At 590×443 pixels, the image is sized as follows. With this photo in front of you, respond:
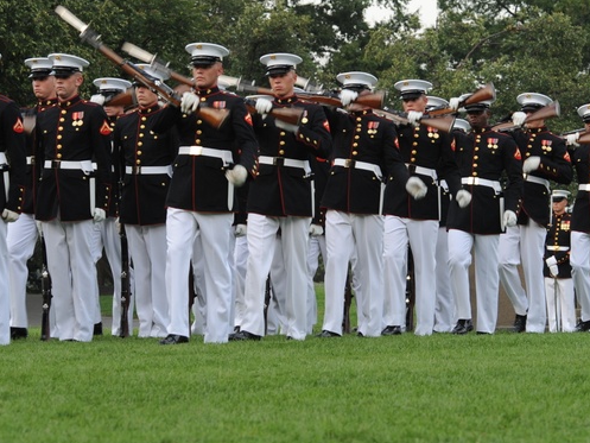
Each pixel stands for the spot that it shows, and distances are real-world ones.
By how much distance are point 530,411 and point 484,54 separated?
4071 cm

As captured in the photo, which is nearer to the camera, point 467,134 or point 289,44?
point 467,134

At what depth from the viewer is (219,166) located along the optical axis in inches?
509

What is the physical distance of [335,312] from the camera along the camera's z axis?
14.5m

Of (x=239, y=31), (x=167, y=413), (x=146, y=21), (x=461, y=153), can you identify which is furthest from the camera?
(x=239, y=31)

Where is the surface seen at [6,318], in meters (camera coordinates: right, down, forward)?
(-2.48, 0.84, 13.39)

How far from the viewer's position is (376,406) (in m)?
8.71

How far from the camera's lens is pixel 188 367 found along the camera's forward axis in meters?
10.4

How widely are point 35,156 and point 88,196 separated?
82cm

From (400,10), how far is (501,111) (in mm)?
13056

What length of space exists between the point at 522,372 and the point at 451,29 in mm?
38212

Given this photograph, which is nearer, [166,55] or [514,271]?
[514,271]

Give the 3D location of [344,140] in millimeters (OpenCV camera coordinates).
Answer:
(478, -775, 14854)

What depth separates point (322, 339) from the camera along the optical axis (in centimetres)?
1357

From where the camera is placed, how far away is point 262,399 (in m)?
8.96

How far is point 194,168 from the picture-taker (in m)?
12.9

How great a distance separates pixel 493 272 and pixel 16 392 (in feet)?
25.7

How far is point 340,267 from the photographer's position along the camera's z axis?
47.7 feet

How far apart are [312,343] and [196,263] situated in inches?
90.2

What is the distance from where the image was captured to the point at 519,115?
16953 millimetres

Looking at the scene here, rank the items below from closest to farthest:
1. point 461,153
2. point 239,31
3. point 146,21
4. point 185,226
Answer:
point 185,226
point 461,153
point 146,21
point 239,31

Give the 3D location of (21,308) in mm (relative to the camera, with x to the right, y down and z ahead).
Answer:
(-2677, 849, 15277)

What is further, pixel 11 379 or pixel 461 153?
pixel 461 153
